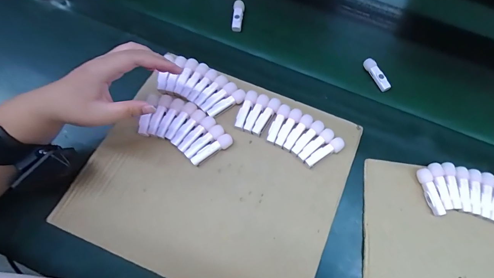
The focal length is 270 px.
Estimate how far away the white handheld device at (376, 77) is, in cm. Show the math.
Edge pixels: (366, 59), (387, 90)
Actual size ≈ 6.5 cm
Size in pixels = √((387 − 366)² + (90 − 59)²) = 37 px
Distance from the camera = focal length × actual size / size in pixels = 270 × 6.5 / 37 = 47.4 cm
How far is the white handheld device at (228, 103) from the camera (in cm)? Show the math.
Edge pixels: (209, 115), (245, 92)
Actual size ≈ 6.6 cm
Size in pixels = √((245 − 209)² + (115 − 92)²) = 43 px
Distance from the camera = focal length × actual size / size in pixels = 270 × 6.6 / 43 = 41.4 cm
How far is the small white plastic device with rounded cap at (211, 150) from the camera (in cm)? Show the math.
Edge pixels: (191, 162), (231, 137)
Actual size ≈ 6.9 cm
Size in pixels = √((231 − 191)² + (162 − 137)²) = 47 px
Distance from the camera = focal length × actual size / size in pixels = 270 × 6.9 / 47 = 39.6 cm
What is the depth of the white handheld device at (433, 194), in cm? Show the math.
Edge pixels: (421, 168), (440, 215)
Actual size ≈ 7.2 cm
Size in pixels = √((440 − 421)² + (215 − 168)²) = 51 px
Distance from the camera = focal length × actual size / size in pixels = 270 × 7.2 / 51 = 38.1 cm
